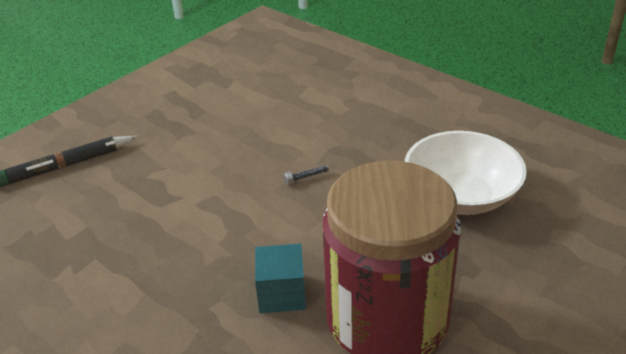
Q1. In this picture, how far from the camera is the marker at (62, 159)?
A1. Roughly 63.2 cm.

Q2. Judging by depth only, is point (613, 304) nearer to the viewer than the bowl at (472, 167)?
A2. Yep.

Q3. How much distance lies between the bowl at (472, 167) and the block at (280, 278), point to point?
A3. Roughly 21.2 cm.

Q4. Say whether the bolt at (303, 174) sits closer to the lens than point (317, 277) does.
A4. Nope.

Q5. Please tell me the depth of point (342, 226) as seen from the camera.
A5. Roughly 40.8 cm.

